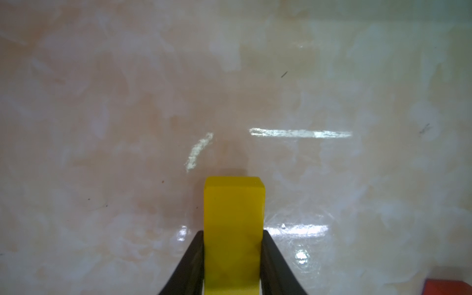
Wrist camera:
[request] Distance, please: fingertips to the yellow block at column 235, row 196.
[A] 3 centimetres
[B] 2 centimetres
[C] 5 centimetres
[reply] A
